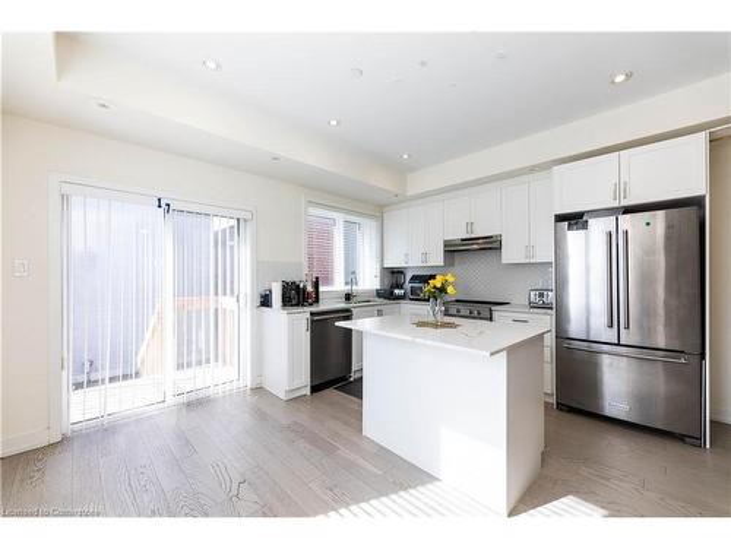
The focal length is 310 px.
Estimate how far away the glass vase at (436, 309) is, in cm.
244.7
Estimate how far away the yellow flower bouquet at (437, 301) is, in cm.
237.1
